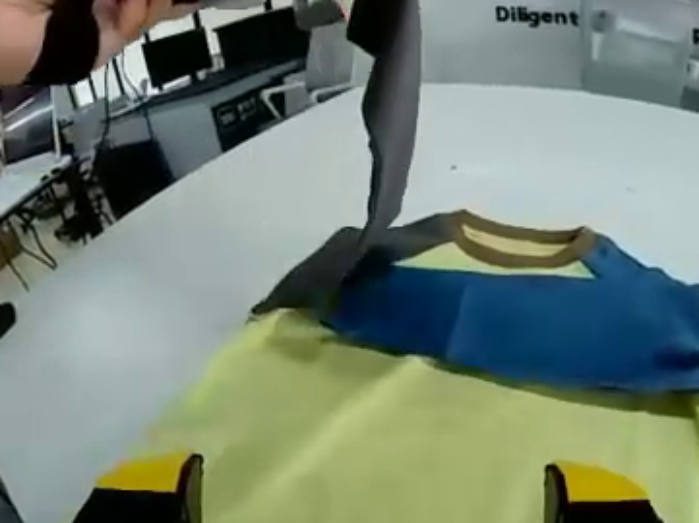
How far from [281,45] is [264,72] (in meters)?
1.10

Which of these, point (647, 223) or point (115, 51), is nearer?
point (115, 51)

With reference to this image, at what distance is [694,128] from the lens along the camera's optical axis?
0.59 metres

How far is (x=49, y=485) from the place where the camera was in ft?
0.70

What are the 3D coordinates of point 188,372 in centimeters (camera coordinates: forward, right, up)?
(29.3, -12.6, -8.5)

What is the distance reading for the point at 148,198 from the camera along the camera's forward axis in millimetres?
2478

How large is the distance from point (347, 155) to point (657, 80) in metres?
1.60

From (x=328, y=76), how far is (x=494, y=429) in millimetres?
2219

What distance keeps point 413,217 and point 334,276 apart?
0.400ft

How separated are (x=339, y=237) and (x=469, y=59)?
2.50m

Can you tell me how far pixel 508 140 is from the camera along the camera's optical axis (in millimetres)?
588

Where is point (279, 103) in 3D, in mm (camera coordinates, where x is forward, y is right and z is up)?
(2324, -425, 956)

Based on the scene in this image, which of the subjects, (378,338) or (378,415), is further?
(378,338)

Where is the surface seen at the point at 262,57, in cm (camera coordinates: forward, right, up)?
(299.8, -72.0, 167.2)

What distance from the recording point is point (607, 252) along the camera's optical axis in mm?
310

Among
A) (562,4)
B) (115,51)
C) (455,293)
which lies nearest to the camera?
(115,51)

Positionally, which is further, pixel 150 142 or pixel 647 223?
pixel 150 142

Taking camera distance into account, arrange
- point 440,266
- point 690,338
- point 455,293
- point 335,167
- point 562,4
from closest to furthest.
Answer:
point 690,338 < point 455,293 < point 440,266 < point 335,167 < point 562,4

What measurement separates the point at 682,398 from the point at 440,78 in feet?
8.97

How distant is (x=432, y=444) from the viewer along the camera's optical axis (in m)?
0.21

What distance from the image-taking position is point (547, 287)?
0.956 feet

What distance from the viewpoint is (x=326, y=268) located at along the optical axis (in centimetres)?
36.7

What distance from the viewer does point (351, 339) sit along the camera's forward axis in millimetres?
291
